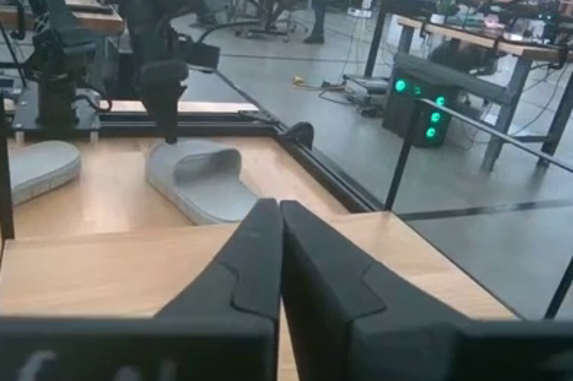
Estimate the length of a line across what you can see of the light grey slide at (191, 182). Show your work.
Real size: about 11.1 cm
Opposite edges: (153, 185), (239, 179)
Size in pixels = sqrt((239 - 153)^2 + (185 - 179)^2) = 86 px
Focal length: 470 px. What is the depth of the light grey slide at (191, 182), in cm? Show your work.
Distance = focal length * real size / size in pixels = 470 * 11.1 / 86 = 60.7 cm
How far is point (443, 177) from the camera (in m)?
2.788
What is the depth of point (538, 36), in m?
2.982
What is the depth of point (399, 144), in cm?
321.3
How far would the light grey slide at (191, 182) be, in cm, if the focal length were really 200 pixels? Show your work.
Distance = focal length * real size / size in pixels = 200 * 11.1 / 86 = 25.8 cm
